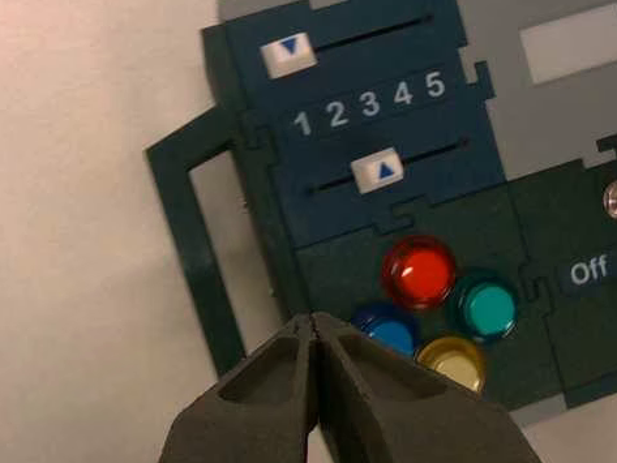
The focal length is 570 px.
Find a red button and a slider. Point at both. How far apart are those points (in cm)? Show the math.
Red button: pixel (419, 271), depth ≈ 23.5 cm
Slider: pixel (378, 170), depth ≈ 22.7 cm
Offset across the image ≈ 4.5 cm
Depth offset = 23.5 - 22.7 = 0.8 cm
Total distance = sqrt(offset across the image^2 + depth offset^2) = sqrt(4.5^2 + 0.8^2) = 4.6 cm
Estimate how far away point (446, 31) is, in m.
0.241
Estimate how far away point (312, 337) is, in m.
0.121
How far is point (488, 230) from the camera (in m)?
0.247
